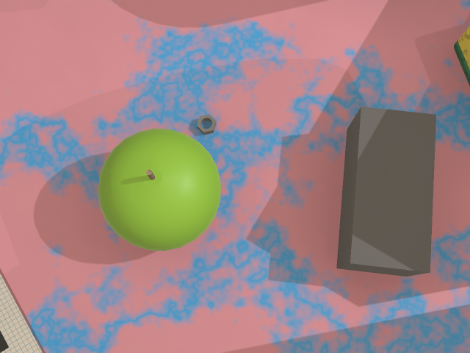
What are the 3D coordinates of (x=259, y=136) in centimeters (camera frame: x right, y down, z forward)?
(1.4, -2.3, 32.4)

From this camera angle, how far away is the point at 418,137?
0.284 meters

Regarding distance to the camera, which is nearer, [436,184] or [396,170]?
[396,170]

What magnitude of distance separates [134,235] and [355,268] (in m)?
0.114

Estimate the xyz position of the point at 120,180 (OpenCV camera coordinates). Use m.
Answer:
(-0.052, 0.002, 0.264)

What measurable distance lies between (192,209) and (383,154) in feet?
0.321

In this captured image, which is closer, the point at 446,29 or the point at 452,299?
the point at 452,299

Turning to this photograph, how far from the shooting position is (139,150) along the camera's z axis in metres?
0.267

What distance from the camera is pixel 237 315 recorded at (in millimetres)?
303

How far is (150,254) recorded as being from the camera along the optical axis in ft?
1.016

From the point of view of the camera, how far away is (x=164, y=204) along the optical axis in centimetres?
26.1

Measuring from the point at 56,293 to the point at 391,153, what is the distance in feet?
0.618

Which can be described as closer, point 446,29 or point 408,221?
point 408,221

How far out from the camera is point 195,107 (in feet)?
1.076

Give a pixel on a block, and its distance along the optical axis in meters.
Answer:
[388,193], 0.278 meters

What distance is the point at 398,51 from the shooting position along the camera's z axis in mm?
335

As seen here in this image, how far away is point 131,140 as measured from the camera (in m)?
0.274

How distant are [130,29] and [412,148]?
175mm
